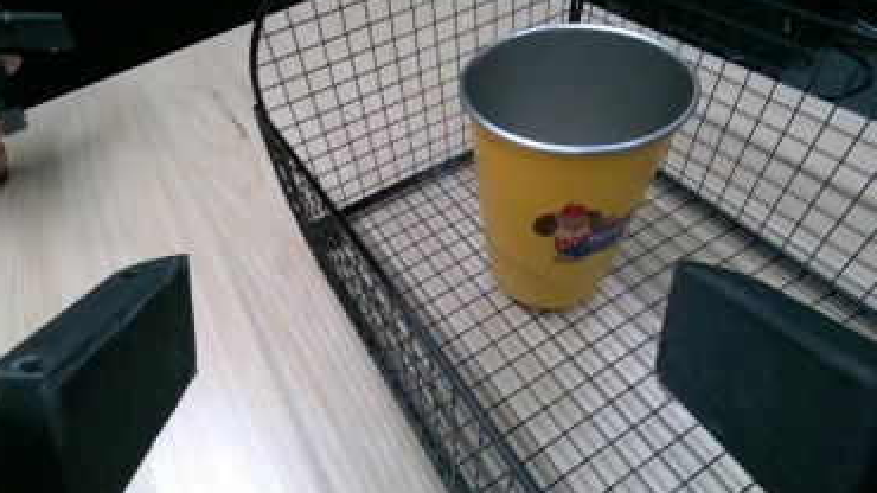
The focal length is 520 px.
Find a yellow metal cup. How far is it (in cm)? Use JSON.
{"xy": [579, 88], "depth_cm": 23.9}
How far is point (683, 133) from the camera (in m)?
0.334
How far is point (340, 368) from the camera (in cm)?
26.4
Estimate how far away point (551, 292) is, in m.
0.245
